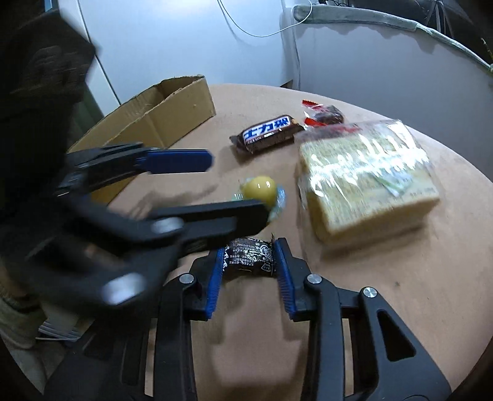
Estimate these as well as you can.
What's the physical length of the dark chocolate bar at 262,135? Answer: Along its longest axis, the dark chocolate bar at 262,135 measures 2.7 inches.
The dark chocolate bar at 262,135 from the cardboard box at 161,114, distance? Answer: Straight-line distance, the dark chocolate bar at 262,135 to the cardboard box at 161,114: 5.0 inches.
